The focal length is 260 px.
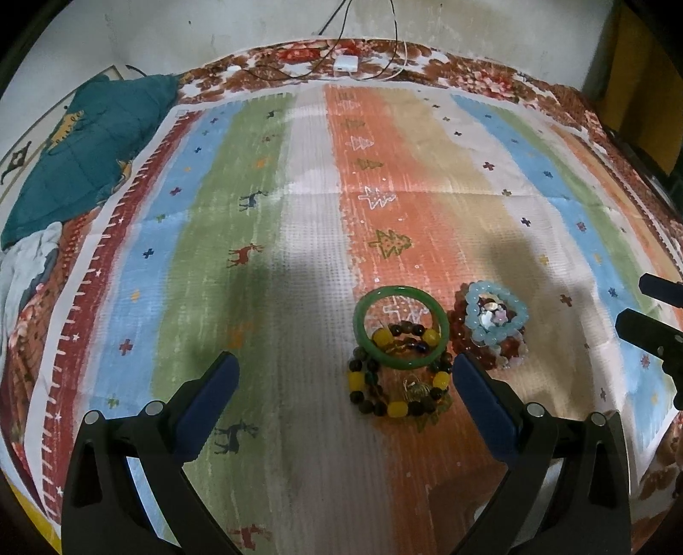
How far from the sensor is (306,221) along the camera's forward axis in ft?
0.86

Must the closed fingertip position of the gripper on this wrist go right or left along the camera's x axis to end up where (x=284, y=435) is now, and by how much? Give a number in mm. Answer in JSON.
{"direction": "left", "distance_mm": 42}

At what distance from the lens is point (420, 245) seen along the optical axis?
24.8 cm

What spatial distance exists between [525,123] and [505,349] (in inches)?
25.60

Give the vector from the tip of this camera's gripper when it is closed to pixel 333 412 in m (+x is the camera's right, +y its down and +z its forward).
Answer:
(-0.009, 0.056, 0.037)

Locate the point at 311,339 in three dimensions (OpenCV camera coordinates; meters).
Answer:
(-0.026, 0.044, 0.197)

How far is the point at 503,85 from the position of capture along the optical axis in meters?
0.58

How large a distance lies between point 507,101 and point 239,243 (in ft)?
2.80

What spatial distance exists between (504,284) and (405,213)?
12.8 cm

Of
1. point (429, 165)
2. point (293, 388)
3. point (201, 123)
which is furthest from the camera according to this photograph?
point (201, 123)

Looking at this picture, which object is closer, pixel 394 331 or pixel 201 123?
pixel 394 331

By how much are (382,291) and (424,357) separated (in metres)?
0.07

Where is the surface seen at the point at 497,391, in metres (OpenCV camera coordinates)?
(0.052, 0.038, 0.074)

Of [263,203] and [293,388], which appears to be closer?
[293,388]

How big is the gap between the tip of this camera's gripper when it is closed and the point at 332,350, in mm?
65

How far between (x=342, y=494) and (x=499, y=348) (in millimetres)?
166

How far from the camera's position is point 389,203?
0.28m

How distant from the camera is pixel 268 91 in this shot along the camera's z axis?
0.49m

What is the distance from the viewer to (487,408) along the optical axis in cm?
7.4

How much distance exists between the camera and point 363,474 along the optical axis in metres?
0.14

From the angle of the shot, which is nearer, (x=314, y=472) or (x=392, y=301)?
(x=314, y=472)

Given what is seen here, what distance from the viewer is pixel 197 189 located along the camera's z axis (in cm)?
29.6

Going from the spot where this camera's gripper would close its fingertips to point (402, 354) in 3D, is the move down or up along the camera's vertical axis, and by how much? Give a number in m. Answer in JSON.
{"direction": "down", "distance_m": 0.020}

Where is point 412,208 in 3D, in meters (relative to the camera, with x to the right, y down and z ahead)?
(0.073, -0.082, 0.276)

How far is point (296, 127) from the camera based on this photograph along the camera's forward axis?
0.38 meters

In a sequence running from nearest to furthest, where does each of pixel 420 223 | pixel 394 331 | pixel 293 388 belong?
pixel 293 388, pixel 394 331, pixel 420 223
